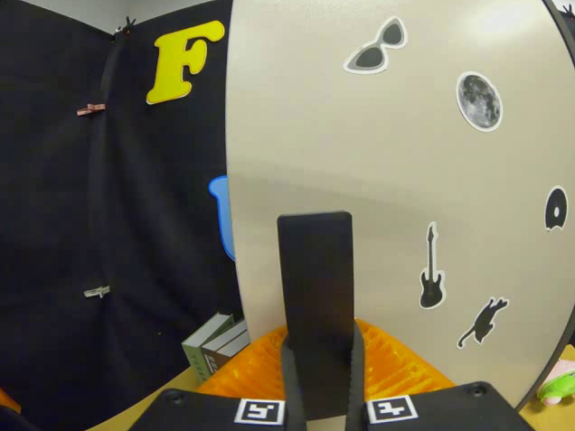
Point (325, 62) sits 0.143 metres from the camera.
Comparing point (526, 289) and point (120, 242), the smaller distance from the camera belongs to point (526, 289).
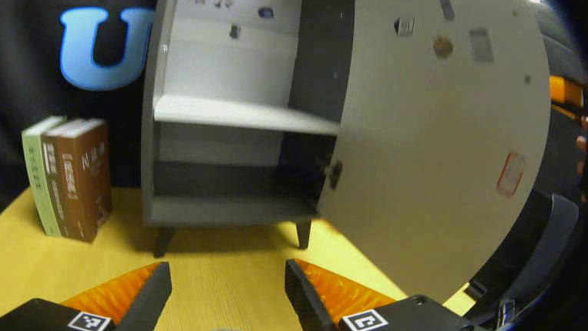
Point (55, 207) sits 0.314 metres from the camera.
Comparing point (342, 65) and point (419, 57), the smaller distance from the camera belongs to point (419, 57).
